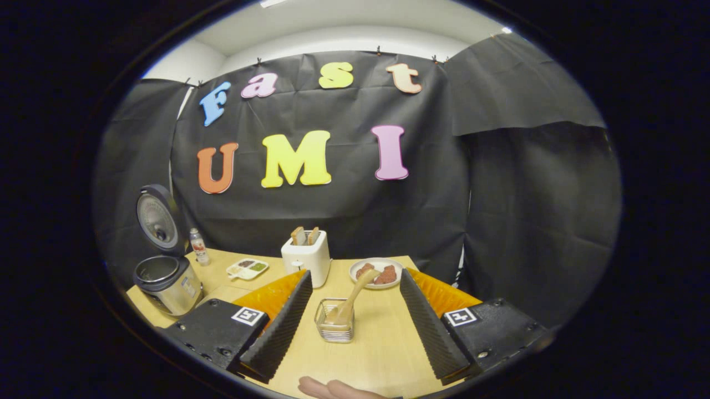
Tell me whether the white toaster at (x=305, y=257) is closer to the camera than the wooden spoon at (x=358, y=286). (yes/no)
no
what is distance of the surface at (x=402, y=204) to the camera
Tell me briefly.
I'd estimate 90.0 centimeters.
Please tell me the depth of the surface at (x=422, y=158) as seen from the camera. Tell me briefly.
Somewhere near 87.7 centimeters.
